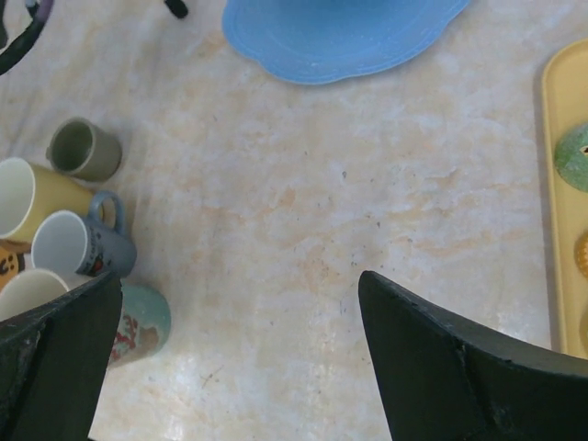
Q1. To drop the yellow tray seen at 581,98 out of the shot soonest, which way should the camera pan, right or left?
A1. left

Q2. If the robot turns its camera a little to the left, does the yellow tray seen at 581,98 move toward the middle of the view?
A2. no

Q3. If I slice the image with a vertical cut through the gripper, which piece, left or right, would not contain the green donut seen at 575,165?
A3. left

